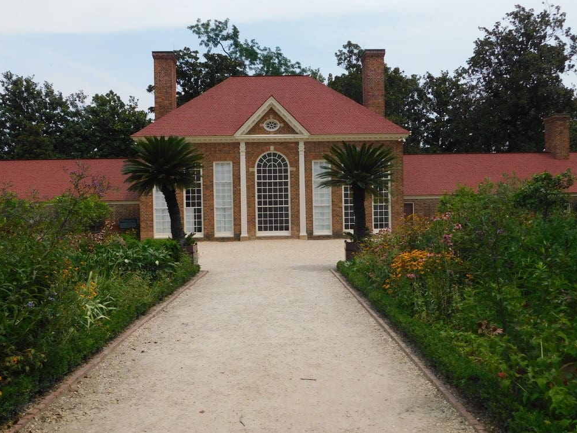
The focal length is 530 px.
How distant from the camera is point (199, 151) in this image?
26027 mm

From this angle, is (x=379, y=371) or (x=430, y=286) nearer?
(x=379, y=371)

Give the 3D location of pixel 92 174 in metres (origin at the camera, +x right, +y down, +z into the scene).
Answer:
(-10.84, -2.31, 29.32)

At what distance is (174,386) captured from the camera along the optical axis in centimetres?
563

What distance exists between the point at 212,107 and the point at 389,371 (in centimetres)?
2357

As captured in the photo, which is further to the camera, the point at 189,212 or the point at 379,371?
the point at 189,212

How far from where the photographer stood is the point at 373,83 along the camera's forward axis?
2914 cm

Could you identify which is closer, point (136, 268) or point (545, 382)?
point (545, 382)

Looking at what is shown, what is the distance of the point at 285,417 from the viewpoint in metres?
4.77

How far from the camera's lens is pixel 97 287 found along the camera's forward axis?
8616 mm

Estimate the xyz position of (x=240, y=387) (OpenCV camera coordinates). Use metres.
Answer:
(-0.51, 1.79, 5.57)

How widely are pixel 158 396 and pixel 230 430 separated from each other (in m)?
1.16

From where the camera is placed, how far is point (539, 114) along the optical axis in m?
40.5

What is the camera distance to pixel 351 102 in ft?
93.1

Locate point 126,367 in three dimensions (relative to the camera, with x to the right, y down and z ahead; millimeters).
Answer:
(-1930, 1792, 6328)

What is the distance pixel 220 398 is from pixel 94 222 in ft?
70.7

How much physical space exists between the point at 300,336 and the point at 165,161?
8.98 metres

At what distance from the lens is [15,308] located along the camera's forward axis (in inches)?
187

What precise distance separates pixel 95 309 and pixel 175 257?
19.2ft

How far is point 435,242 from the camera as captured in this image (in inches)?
360

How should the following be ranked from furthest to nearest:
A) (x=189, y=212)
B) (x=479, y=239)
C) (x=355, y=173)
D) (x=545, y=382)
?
(x=189, y=212) > (x=355, y=173) > (x=479, y=239) > (x=545, y=382)

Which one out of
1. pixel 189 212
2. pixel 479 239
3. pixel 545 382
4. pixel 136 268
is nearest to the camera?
pixel 545 382

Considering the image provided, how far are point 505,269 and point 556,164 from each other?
94.6 ft
